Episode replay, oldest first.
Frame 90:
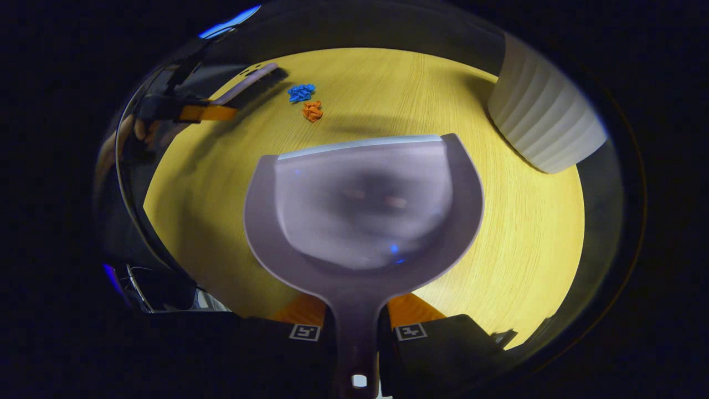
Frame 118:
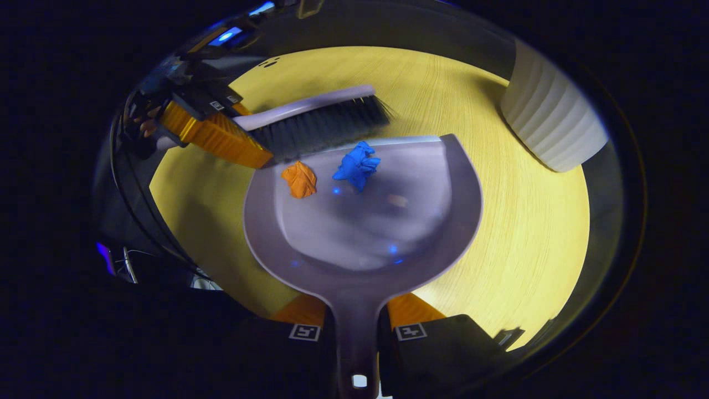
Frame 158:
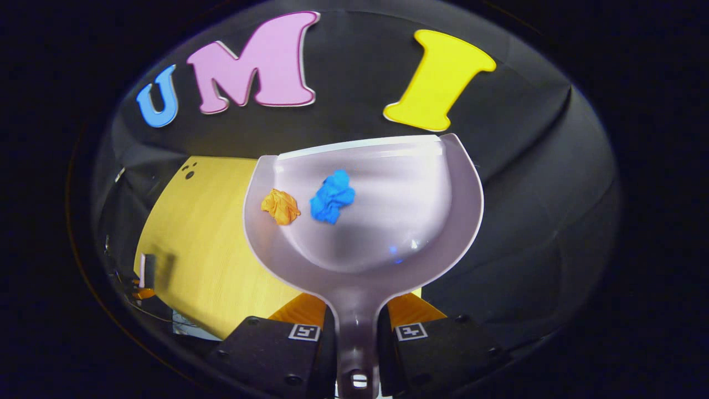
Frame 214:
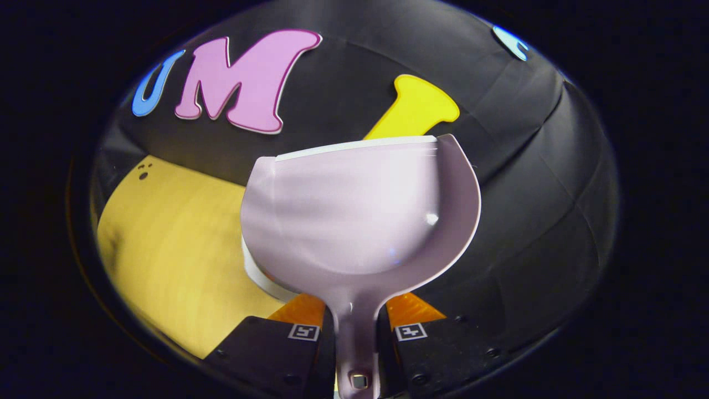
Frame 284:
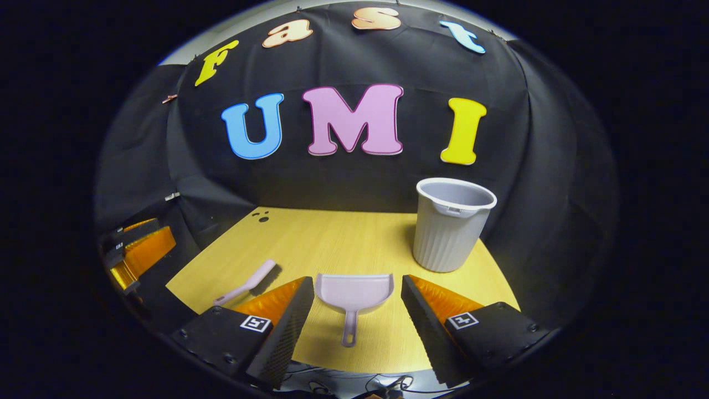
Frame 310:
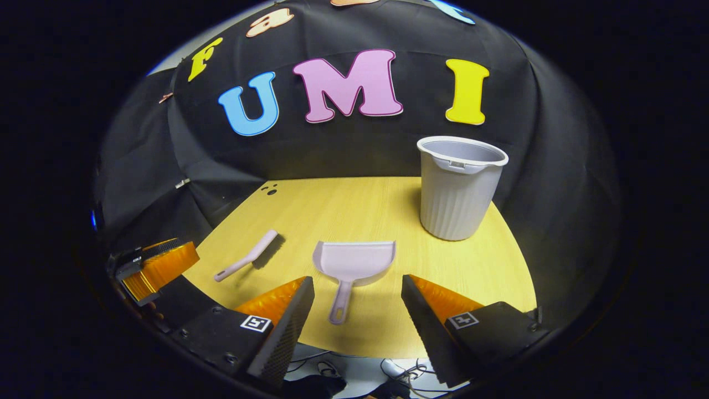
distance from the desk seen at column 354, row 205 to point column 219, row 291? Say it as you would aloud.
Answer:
five hundred thirty-six millimetres
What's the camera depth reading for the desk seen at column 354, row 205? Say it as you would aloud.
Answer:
six hundred eight millimetres
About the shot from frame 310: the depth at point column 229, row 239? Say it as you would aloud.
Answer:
five hundred seven millimetres
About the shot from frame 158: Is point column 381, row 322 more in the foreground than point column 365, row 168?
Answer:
yes
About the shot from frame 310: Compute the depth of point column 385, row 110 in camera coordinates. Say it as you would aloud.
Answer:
five hundred three millimetres
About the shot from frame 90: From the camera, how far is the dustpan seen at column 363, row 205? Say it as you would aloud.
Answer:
one hundred forty-nine millimetres
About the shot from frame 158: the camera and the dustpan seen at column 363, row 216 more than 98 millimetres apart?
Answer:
yes
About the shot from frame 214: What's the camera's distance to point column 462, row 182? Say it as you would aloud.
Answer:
one hundred twenty-six millimetres
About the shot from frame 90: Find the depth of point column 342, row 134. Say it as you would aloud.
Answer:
two hundred eight millimetres
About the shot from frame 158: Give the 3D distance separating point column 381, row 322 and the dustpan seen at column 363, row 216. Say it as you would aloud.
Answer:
ninety-five millimetres
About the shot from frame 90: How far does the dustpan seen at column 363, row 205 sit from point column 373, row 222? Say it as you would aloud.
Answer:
nineteen millimetres
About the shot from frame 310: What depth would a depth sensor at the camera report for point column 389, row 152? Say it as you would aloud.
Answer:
six hundred twenty-seven millimetres
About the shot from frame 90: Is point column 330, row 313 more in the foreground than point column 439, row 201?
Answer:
yes
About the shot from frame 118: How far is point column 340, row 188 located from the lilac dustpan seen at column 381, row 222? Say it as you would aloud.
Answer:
fifty-one millimetres
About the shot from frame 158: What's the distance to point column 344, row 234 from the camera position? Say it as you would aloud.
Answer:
one hundred forty-four millimetres
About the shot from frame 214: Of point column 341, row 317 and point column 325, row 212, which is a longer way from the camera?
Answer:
point column 325, row 212
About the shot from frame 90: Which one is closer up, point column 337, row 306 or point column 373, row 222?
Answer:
point column 337, row 306
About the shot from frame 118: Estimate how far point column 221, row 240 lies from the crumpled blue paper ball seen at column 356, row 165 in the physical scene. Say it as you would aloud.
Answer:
two hundred thirteen millimetres
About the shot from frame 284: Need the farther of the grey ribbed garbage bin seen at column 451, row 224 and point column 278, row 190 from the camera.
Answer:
point column 278, row 190
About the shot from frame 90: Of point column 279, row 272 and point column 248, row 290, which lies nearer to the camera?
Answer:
point column 279, row 272
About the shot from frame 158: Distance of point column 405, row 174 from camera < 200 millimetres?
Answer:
yes
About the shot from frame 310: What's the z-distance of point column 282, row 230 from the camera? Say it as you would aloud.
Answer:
five hundred twenty-eight millimetres
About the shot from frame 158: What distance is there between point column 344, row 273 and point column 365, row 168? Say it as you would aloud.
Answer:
one hundred four millimetres
